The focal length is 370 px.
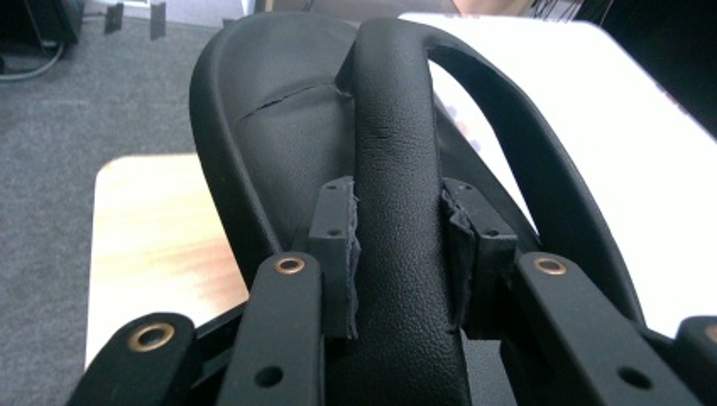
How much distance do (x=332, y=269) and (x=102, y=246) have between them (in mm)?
280

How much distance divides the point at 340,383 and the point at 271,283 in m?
0.029

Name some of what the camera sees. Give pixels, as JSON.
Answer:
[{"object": "black flip-flop", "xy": [279, 127]}]

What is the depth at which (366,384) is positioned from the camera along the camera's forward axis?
7.8cm

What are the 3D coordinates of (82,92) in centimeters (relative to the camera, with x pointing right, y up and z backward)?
(-80.2, 32.2, -105.6)

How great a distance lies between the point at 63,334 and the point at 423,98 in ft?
2.967

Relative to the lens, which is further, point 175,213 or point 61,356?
point 61,356

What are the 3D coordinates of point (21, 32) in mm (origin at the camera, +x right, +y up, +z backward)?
(-944, 476, -1023)

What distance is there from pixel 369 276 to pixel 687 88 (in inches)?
50.24

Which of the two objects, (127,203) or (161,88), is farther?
(161,88)

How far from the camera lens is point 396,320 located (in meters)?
0.083

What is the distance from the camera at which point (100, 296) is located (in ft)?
0.859

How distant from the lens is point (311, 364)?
0.051m

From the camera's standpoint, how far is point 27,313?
2.388ft

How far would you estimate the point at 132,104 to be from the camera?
1.088 meters

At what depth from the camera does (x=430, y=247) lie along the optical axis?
0.300 ft

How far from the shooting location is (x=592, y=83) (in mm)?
311

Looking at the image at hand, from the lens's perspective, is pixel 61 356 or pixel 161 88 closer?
pixel 61 356
